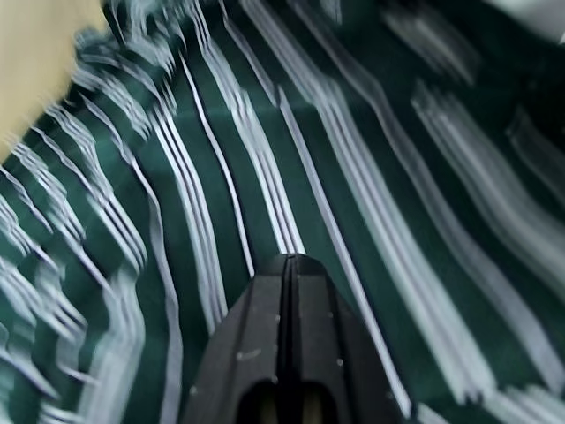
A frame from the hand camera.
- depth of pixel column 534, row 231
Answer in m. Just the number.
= 0.114
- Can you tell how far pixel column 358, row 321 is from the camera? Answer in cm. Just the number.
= 6.4
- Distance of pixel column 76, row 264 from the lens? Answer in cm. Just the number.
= 15.7
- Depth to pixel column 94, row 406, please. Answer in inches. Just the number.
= 5.1
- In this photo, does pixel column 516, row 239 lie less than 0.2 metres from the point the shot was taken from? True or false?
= true
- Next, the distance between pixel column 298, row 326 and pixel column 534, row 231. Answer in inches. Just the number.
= 4.6
